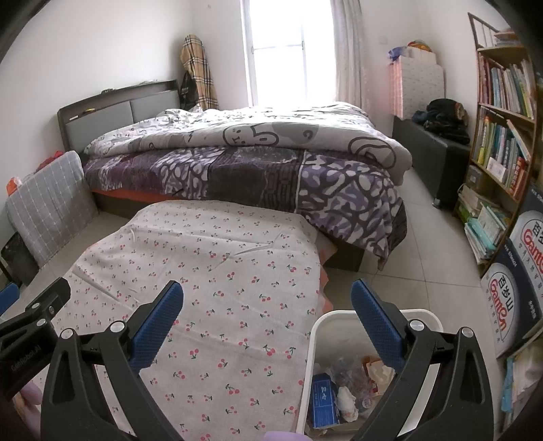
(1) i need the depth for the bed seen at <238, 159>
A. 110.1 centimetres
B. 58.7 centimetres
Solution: B. 58.7 centimetres
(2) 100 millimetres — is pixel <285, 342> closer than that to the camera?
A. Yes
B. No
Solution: B. No
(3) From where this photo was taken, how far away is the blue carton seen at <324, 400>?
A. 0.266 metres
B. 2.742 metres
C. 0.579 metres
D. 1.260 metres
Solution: A. 0.266 metres
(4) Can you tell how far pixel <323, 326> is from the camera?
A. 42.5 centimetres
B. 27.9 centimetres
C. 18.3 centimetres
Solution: B. 27.9 centimetres
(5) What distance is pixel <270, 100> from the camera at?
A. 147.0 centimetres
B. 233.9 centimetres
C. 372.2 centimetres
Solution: B. 233.9 centimetres
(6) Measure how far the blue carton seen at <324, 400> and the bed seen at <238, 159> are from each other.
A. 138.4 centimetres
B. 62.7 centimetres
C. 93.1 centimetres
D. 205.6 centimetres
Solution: B. 62.7 centimetres
